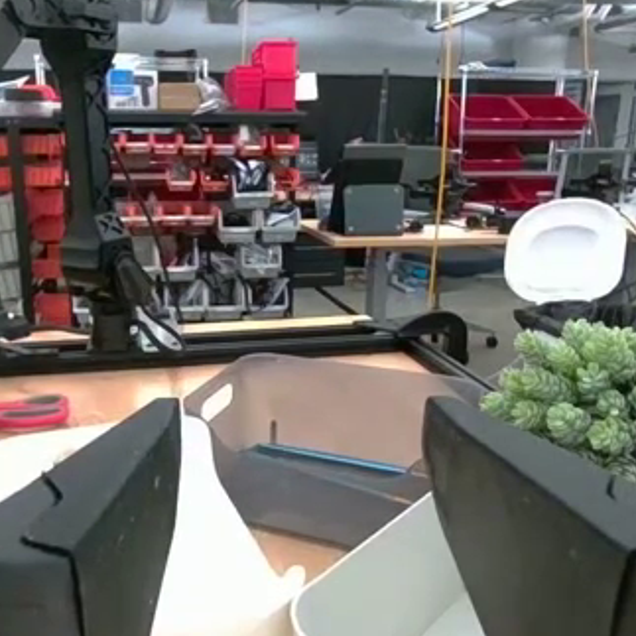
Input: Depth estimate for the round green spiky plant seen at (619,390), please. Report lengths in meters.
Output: 0.370 m
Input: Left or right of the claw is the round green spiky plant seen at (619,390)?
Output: right
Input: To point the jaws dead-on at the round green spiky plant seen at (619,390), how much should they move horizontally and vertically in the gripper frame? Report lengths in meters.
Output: 0.213 m right; 0.117 m down
